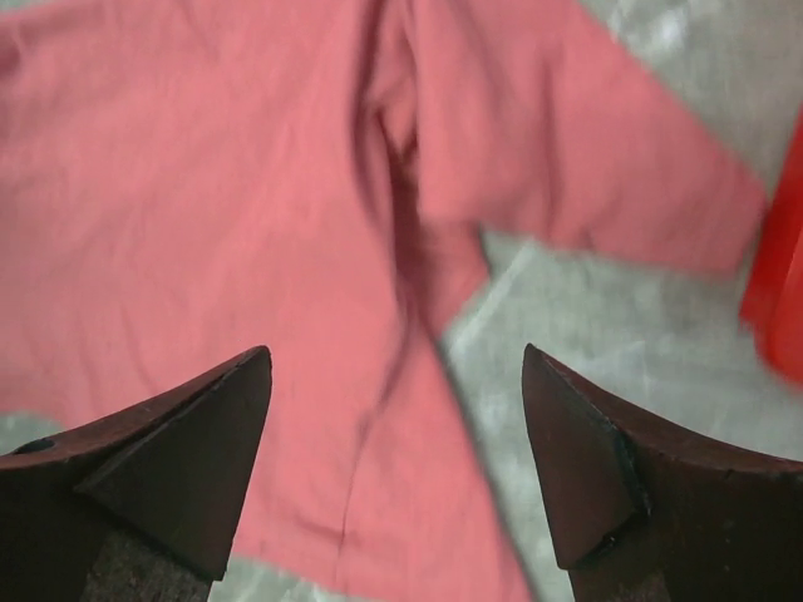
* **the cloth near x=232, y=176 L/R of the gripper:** left
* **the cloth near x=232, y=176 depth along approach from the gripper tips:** 18 cm
